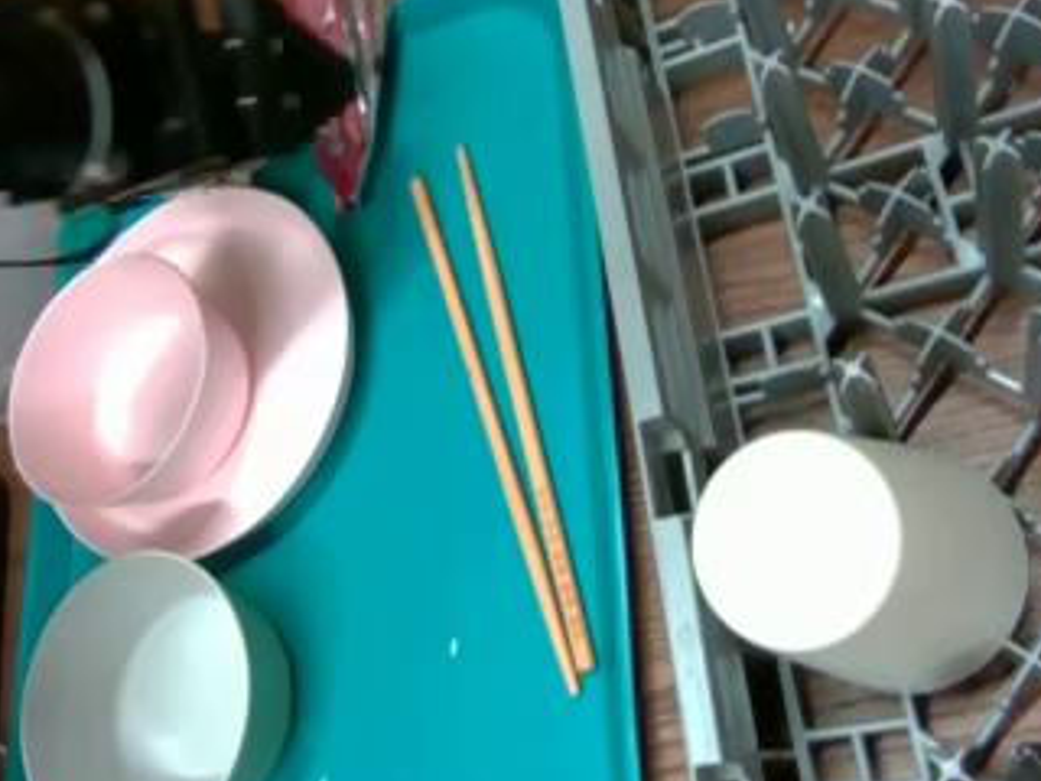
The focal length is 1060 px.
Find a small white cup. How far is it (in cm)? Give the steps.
Position in the image: (857, 535)
Edge pixels: (822, 669), (896, 446)
Size in pixels = √((896 - 822)² + (669 - 446)²) = 235 px
Physical size ≈ 6.0 cm
Depth = focal length · physical size / size in pixels = 1060 · 6.0 / 235 = 27.1 cm
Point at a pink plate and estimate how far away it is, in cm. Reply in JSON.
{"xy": [235, 235], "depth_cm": 50.4}
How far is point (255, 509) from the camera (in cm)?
45.5
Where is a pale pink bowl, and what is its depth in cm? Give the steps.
Position in the image: (135, 379)
Edge pixels: (130, 255), (130, 499)
Size in pixels = 499 - 255 = 244 px
Physical size ≈ 11.3 cm
Depth = focal length · physical size / size in pixels = 1060 · 11.3 / 244 = 49.1 cm
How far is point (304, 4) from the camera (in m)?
0.506
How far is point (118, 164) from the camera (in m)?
0.370
